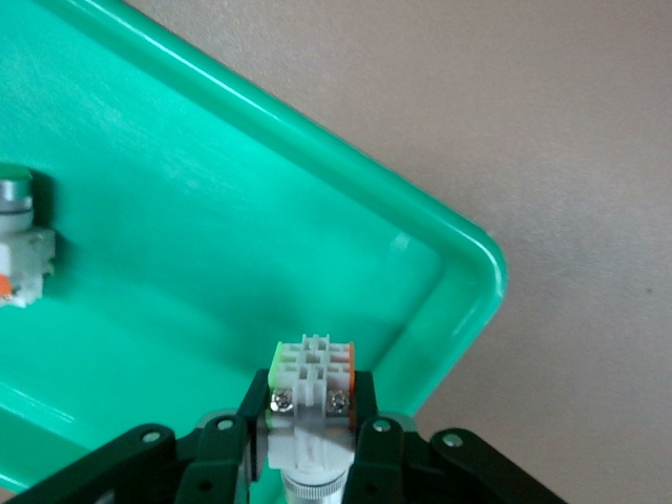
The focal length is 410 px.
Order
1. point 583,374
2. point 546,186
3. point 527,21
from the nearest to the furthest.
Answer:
point 527,21, point 546,186, point 583,374

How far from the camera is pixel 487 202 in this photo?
0.192m

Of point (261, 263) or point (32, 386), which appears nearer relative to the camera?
point (261, 263)

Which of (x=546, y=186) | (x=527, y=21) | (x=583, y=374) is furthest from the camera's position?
(x=583, y=374)

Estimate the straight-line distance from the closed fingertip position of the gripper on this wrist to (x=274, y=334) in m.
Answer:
0.062

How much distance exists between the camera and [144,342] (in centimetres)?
22.1

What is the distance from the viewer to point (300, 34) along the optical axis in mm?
171

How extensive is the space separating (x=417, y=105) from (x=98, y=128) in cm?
14.6

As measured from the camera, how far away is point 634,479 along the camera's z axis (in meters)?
0.243

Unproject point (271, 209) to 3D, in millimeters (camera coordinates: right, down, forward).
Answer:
(-33, -23, 196)

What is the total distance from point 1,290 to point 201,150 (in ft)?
0.355

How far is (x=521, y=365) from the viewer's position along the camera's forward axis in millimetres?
220

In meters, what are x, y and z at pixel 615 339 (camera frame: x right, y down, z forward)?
(0.146, 0.044, 0.214)

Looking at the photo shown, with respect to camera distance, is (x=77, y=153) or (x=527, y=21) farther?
(x=77, y=153)

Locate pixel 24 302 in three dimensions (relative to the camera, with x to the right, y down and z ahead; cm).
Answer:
(-14.9, 2.2, 19.1)

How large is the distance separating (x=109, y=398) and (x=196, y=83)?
0.601ft

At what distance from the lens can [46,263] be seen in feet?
0.652

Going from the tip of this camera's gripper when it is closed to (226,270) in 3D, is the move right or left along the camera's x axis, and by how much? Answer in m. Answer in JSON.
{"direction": "left", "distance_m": 0.047}

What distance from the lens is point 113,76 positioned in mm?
179

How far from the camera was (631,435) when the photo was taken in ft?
0.764

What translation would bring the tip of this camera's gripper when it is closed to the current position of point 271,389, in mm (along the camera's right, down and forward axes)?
(-14, -16, -21)

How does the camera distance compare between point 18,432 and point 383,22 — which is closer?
point 383,22

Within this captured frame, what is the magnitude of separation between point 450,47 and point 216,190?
122 millimetres

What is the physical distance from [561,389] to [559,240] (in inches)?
3.42

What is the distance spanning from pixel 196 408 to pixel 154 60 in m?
0.181

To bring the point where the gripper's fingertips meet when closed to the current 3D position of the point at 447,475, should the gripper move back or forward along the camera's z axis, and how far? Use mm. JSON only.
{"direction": "back", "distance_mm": 62}

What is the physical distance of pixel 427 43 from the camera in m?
0.171
